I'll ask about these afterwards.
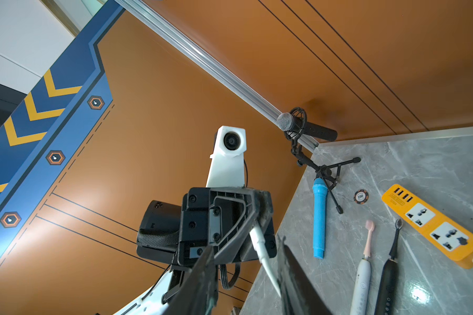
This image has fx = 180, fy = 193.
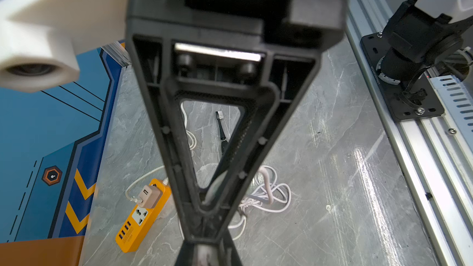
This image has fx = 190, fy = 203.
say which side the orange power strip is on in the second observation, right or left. Left
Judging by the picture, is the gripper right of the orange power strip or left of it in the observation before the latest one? Left
